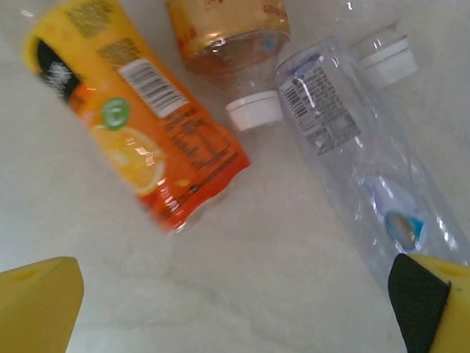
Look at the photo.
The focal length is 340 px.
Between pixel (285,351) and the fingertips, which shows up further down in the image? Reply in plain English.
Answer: Pixel (285,351) is further down in the image.
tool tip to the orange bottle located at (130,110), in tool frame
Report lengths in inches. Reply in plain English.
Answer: In gripper coordinates, the offset from the fingertips to the orange bottle located at (130,110) is 2.0 inches to the left, 0.6 inches up and 3.4 inches forward.
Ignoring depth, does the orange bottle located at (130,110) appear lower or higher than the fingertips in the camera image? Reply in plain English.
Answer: In the camera image, the orange bottle located at (130,110) appears higher than the fingertips.
